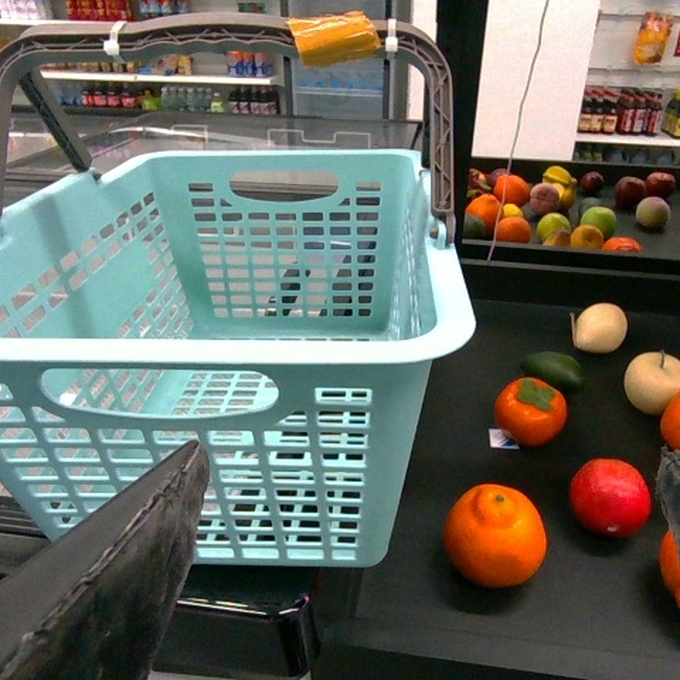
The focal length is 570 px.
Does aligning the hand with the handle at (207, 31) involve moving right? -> no
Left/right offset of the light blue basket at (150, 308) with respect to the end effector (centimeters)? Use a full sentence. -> The lateral shift required before the jaws line up with the light blue basket at (150, 308) is 20.4 centimeters left.
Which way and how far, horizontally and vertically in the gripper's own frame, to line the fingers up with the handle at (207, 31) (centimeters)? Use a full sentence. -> The alignment correction needed for the handle at (207, 31) in the gripper's frame is 10.1 centimeters left and 6.5 centimeters up.
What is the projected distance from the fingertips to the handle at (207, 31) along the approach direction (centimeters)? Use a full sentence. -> Moving straight along its axis, the tool tip reaches the level of the handle at (207, 31) after 26.5 centimeters.
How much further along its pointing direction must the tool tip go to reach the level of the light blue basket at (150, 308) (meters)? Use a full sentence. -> The forward offset of the light blue basket at (150, 308) from the gripper's fingertips along the tool axis is 0.354 meters.
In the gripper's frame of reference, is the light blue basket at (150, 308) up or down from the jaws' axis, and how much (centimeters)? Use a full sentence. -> In gripper coordinates, the vertical correction needed to align with the light blue basket at (150, 308) is 14.2 centimeters down.
